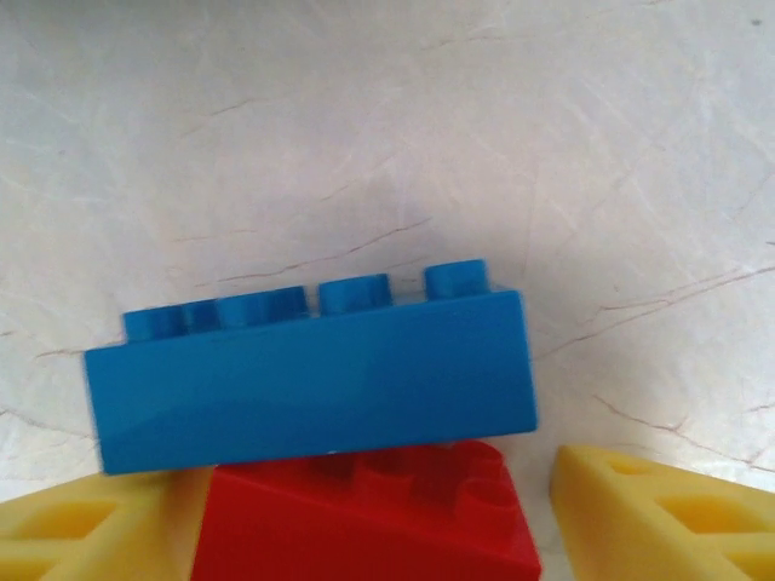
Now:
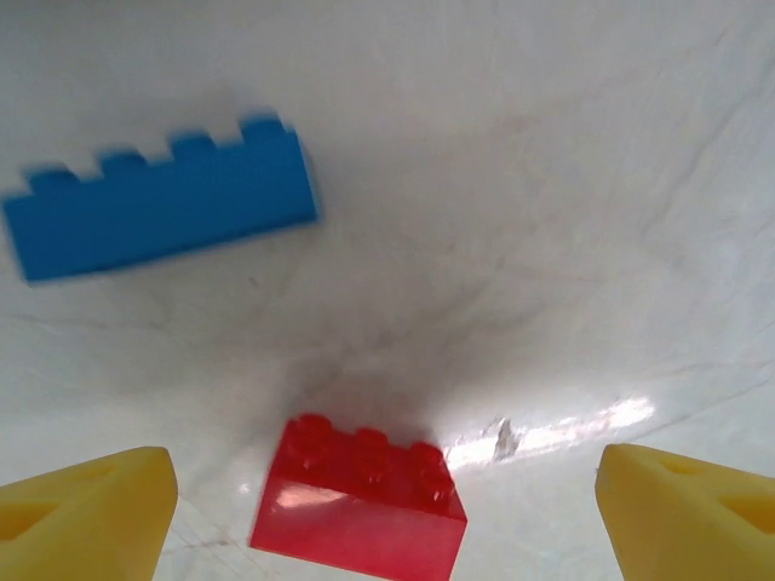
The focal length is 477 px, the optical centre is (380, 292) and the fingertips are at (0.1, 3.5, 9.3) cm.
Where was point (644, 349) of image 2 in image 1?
out of view
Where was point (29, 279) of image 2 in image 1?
[107, 470]
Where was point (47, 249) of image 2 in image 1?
[143, 421]
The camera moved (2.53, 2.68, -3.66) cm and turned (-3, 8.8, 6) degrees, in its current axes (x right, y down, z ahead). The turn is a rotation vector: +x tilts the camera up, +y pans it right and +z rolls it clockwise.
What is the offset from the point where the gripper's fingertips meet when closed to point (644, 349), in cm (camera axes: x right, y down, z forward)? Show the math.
Match in image 1: out of view, so can't triangulate
Depth ≈ 13.9 cm
Right of the camera = (x − centre x) × depth ÷ focal length = (644 − 380) × 13.9 ÷ 477 = 7.7 cm
Down from the camera = (y − centre y) × depth ÷ focal length = (349 − 292) × 13.9 ÷ 477 = 1.7 cm
From the fingertips = (right, down, depth) − fingertips = (7.7, 1.7, 13.9) − (0.1, 3.5, 9.3) = (7.6, -1.8, 4.6) cm
Between the fingers? no
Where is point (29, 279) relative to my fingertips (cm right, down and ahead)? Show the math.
Match in image 1: (107, 470)
Lens distortion: small
With the camera's turn undone = (107, 470) rotated by (3, -8.8, -6) degrees = (29, 493)
Shift in y = 493 − 279 = 214 px
Pixels from centre = 493 − 292 = 201 px
Depth = (focal length × move down − pixels from centre × move ahead) ÷ shift = (477 × 2.68 − 201 × (-3.66)) ÷ 214 = (1278.36 − (-735.66)) ÷ 214 = 2014.02 ÷ 214 = 9.4 cm
Right of the camera = (x − centre x) × depth ÷ focal length = (29 − 380) × 9.4 ÷ 477 = -6.9 cm
Down from the camera = (y − centre y) × depth ÷ focal length = (279 − 292) × 9.4 ÷ 477 = -0.3 cm
From the fingertips = (right, down, depth) − fingertips = (-6.9, -0.3, 9.4) − (0.1, 3.5, 9.3) = (-7.0, -3.8, 0.1) cm
Between the fingers? no
